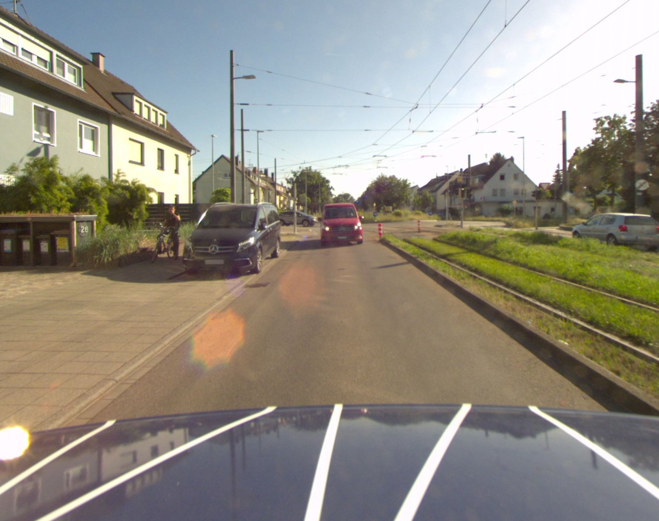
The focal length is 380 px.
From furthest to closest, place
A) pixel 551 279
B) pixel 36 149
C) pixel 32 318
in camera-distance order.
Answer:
pixel 36 149, pixel 551 279, pixel 32 318

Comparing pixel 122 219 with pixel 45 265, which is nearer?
pixel 45 265

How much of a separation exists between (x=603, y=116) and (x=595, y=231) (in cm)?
4007

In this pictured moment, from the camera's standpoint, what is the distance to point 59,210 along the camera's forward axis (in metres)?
12.8

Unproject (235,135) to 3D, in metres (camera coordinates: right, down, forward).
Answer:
(-4.92, -6.62, 19.52)

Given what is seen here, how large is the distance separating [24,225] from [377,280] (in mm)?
9728

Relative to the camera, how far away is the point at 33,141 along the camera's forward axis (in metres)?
14.8

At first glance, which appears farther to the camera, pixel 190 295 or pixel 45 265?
pixel 45 265

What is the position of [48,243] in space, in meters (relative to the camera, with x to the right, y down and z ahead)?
(-7.91, -0.53, 10.92)

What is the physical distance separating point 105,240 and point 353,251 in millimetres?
8601

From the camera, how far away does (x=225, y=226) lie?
1153 cm

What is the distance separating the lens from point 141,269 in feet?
36.7

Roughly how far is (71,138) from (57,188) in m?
6.38

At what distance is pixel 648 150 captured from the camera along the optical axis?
22.3 meters

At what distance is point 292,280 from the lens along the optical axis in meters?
9.64

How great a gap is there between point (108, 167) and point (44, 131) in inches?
164

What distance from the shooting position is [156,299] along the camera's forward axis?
7736mm

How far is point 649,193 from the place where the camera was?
2173cm

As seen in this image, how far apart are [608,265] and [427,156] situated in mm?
20843

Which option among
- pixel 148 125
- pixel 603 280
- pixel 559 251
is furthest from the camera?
pixel 148 125

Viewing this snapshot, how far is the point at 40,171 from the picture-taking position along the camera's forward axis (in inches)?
488

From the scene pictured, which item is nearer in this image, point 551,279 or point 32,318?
point 32,318

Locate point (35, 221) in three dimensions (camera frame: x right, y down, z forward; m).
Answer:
(-8.07, -1.12, 10.58)
